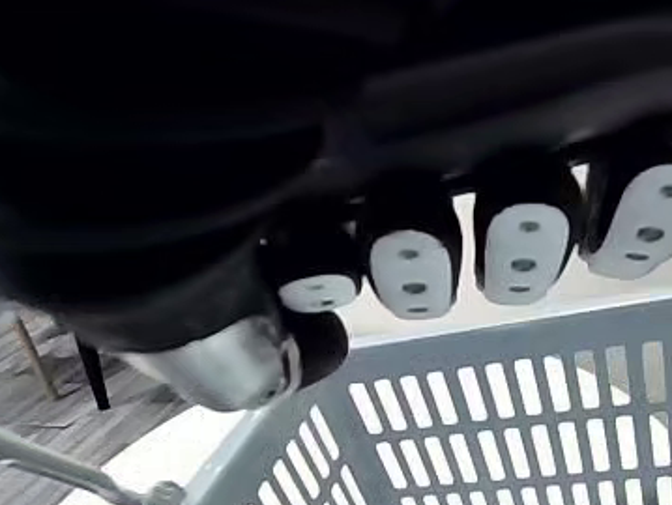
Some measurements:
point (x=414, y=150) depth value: 3.0 inches
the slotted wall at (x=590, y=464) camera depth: 10.5 inches
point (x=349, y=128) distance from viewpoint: 2.8 inches
